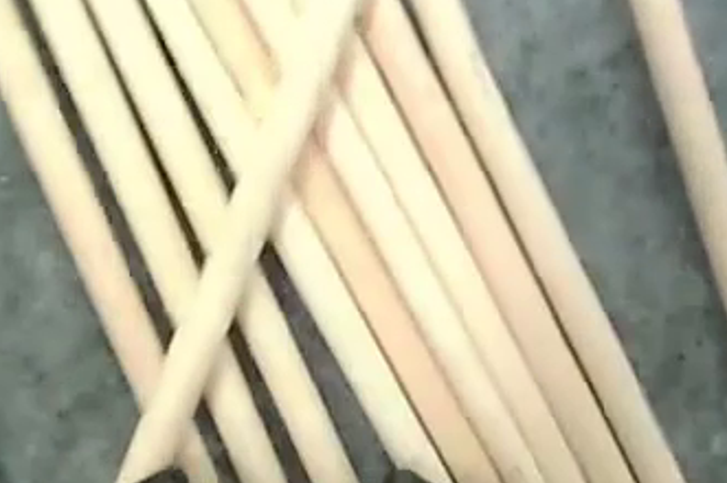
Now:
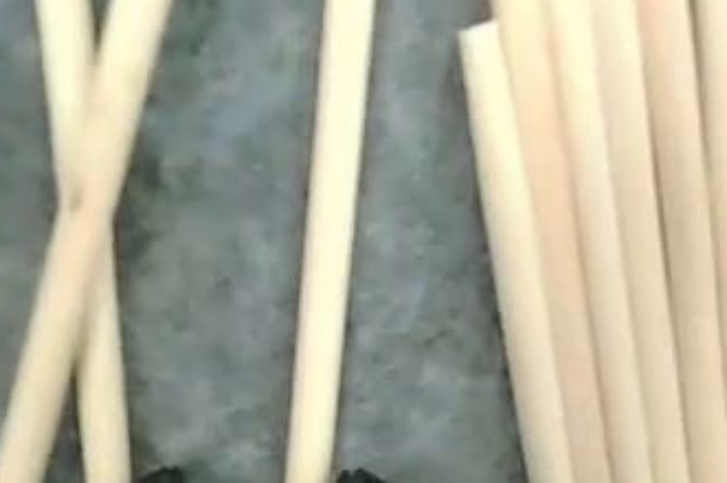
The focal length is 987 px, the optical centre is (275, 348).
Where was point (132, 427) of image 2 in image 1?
out of view
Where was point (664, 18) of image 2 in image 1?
out of view
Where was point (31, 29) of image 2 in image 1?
out of view
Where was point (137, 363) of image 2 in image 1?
out of view
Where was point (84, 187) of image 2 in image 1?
out of view
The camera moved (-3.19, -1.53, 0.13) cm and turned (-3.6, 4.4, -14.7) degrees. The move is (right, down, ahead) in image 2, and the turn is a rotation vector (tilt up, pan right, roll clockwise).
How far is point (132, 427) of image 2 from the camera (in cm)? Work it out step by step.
In image 1: out of view, so can't triangulate
Estimated depth ≈ 12.0 cm
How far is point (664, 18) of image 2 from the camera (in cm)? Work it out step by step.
In image 1: out of view, so can't triangulate
Estimated depth ≈ 11.3 cm
